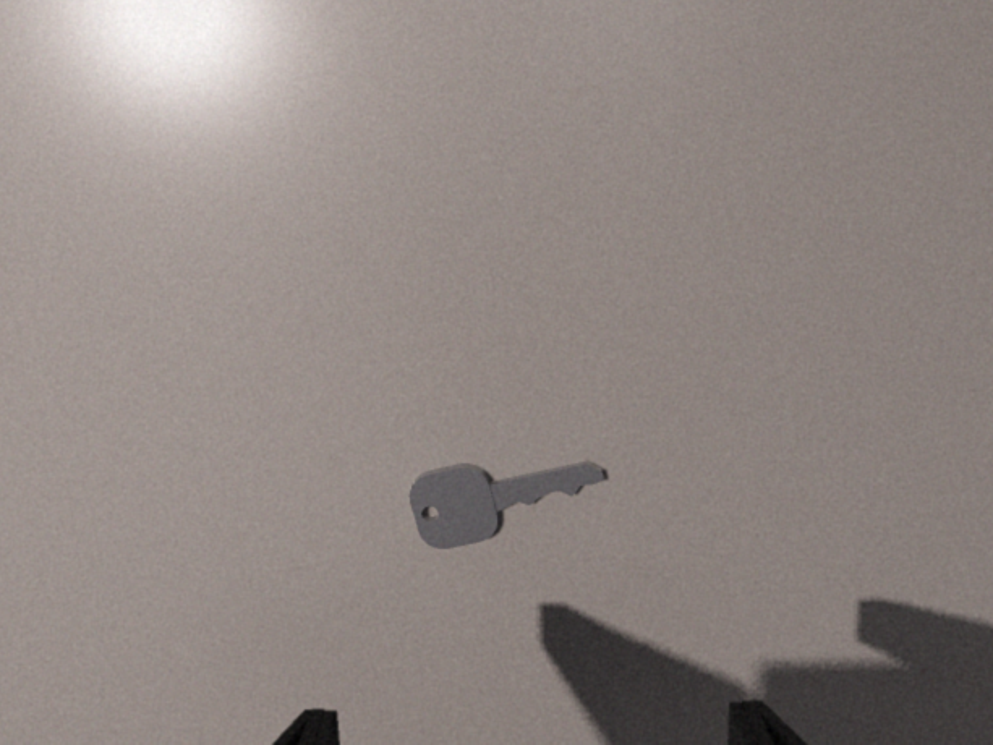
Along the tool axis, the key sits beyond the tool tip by seven centimetres.
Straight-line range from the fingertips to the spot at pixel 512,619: eight centimetres.
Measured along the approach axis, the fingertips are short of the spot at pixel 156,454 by eight centimetres.
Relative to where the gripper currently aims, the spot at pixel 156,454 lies nine centimetres to the left and two centimetres up.
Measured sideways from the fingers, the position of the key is one centimetre to the left.
